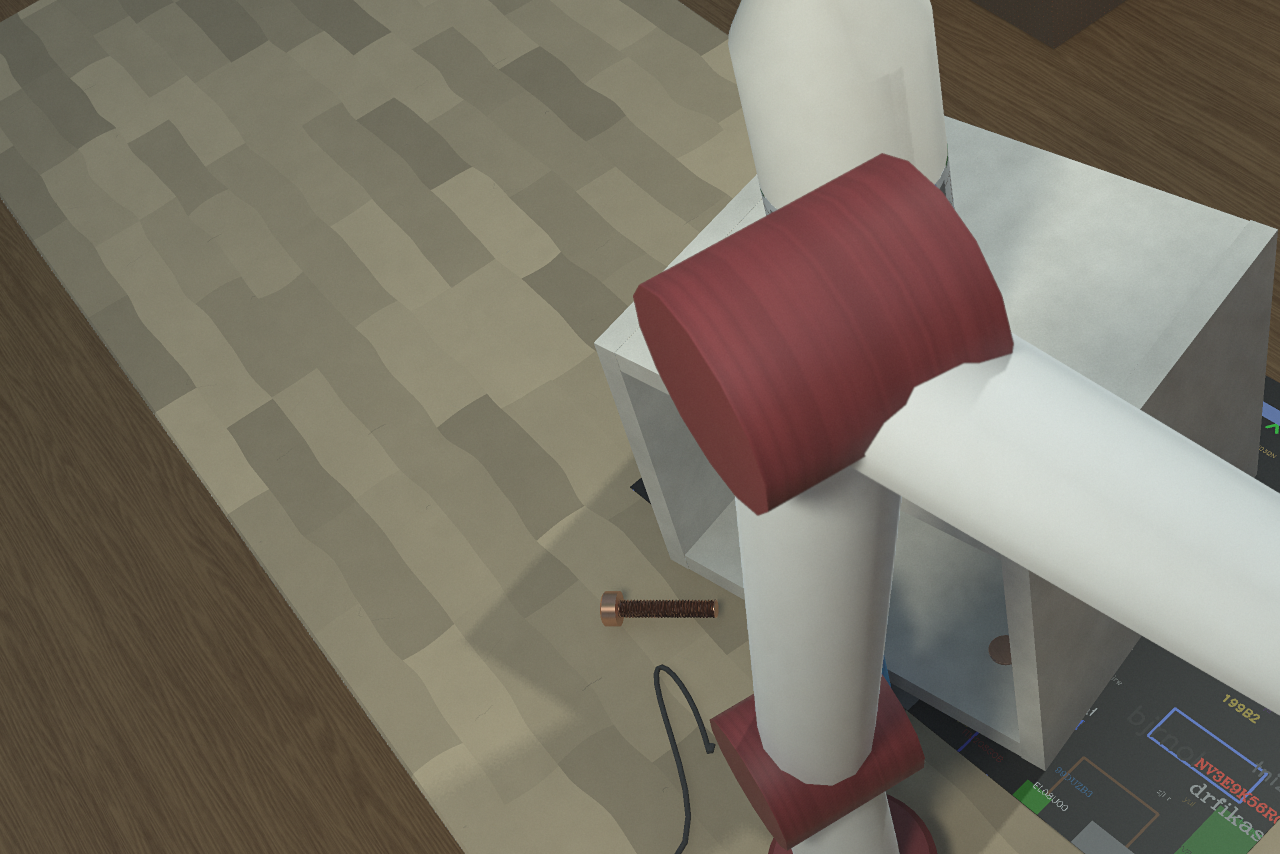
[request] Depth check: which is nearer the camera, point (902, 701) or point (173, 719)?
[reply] point (902, 701)
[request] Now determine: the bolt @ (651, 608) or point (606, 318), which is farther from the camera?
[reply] point (606, 318)
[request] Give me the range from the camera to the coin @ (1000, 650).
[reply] about 1025 mm
